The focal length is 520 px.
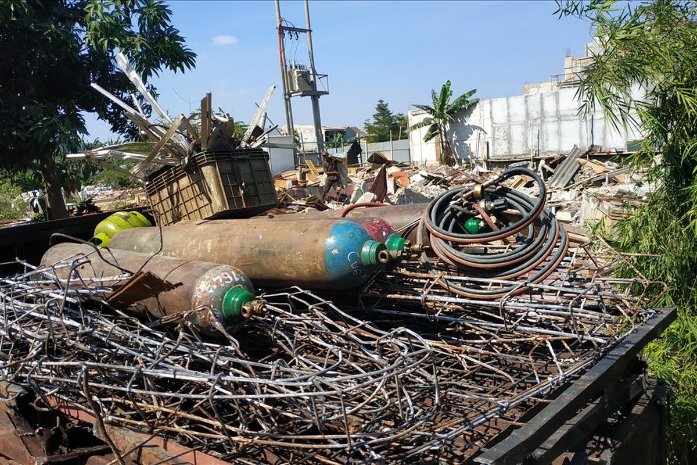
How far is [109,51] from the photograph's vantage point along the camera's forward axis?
818cm

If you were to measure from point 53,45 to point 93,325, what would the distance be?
6098 millimetres

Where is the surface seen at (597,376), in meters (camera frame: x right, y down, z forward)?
(1.22, 0.71, 2.57)

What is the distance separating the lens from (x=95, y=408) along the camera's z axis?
2.36 m

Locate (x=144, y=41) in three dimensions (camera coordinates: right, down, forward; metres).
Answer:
(-3.08, -2.88, 7.90)

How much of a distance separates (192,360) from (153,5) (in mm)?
7079

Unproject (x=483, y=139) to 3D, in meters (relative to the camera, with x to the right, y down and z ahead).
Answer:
(6.94, -4.79, 26.89)

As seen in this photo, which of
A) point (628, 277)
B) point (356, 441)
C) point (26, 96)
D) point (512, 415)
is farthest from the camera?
point (26, 96)

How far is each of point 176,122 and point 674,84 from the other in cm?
444

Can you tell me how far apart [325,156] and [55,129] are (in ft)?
32.8

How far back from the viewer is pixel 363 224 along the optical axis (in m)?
3.70

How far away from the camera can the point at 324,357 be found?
3.08 meters

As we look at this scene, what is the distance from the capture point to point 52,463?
257 centimetres

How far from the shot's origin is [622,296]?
3.26 meters

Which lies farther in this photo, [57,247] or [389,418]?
[57,247]

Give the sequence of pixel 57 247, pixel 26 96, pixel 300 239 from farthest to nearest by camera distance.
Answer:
pixel 26 96
pixel 57 247
pixel 300 239

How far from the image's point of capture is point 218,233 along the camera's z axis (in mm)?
3994

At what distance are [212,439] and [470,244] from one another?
2.16 m

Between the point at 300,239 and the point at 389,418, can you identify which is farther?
the point at 300,239

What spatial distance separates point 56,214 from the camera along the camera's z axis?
327 inches

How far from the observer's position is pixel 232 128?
5.04 metres

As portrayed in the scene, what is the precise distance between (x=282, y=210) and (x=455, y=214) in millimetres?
2528
